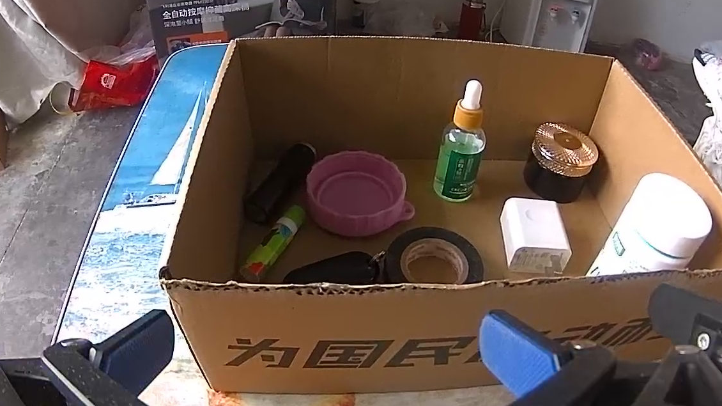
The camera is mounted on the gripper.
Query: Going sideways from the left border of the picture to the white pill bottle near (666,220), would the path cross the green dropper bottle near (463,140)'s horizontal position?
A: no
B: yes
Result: B: yes
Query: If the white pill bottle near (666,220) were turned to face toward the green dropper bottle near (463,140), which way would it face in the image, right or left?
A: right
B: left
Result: B: left
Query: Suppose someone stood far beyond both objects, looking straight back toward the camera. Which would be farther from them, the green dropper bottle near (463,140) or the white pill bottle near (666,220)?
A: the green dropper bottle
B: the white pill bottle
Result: B: the white pill bottle
